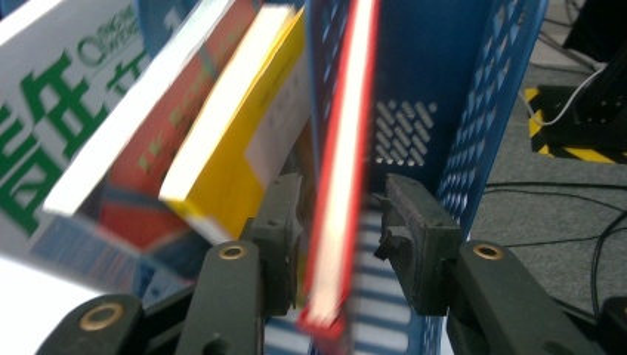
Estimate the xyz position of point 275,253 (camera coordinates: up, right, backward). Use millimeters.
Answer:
(-18, -9, -75)

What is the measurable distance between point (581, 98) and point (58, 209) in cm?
142.7

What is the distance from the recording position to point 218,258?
68 mm

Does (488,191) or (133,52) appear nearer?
(133,52)

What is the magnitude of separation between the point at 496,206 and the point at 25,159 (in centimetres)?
111.4

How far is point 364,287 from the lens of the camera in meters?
0.318

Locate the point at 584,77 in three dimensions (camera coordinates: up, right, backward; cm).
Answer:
(37.9, 103.0, -120.9)

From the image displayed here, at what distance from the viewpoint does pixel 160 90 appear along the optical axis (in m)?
0.143

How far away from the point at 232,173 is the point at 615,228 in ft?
3.906

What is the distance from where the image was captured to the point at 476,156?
0.558ft

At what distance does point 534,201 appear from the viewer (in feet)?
3.259

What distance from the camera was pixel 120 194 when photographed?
0.422ft

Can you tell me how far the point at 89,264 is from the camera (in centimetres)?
20.4

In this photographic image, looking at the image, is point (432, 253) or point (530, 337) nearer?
point (530, 337)

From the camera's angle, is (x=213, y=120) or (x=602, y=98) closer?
(x=213, y=120)

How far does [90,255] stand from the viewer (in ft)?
0.670

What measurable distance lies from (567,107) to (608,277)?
0.573 metres

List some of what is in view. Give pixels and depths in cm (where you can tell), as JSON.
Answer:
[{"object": "yellow-covered book", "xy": [244, 124], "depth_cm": 16.7}, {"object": "thin red-covered book", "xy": [340, 169]}]
